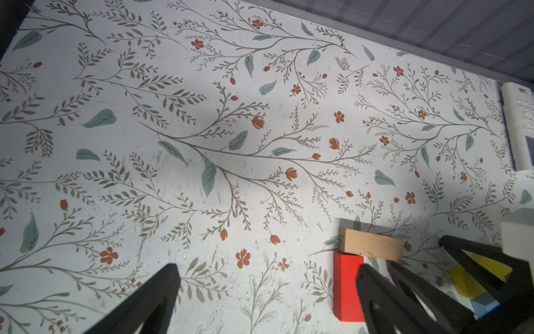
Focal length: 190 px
To swap the yellow block at column 470, row 289 and the plain tan block at column 358, row 242, which way should someone at the camera slide the plain tan block at column 358, row 242, right or left?
Options: right | left
right
If the plain tan block at column 358, row 242 and the yellow block at column 470, row 289 were swept rightward together in the camera's view, which of the plain tan block at column 358, row 242 or the yellow block at column 470, row 289 would be at the back, liable to be bumped from behind?
Options: the plain tan block | the yellow block
the plain tan block
If the right side of the image is trimmed away right up to the gripper, is the red block at column 347, row 262 removed?
Options: no | yes
yes
Would a small leftward step of the gripper, as seen by the wrist camera, shrink its side-to-side gap to the red block at column 347, row 262?
Options: no | yes
no
